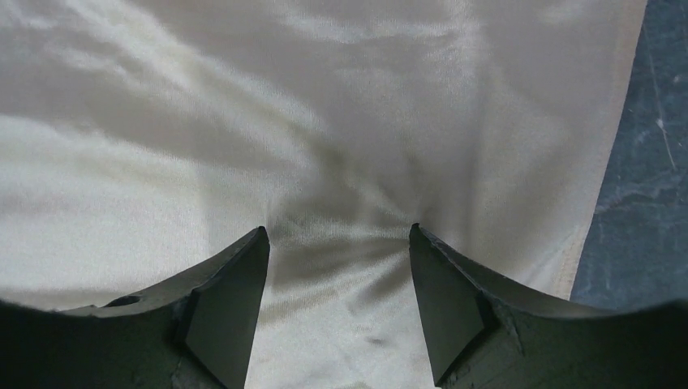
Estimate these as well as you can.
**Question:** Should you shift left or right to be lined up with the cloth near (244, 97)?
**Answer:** left

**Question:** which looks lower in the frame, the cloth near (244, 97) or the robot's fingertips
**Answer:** the robot's fingertips

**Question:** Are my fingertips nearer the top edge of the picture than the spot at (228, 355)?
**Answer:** yes

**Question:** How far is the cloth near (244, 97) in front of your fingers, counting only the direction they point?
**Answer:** around 1.6 inches

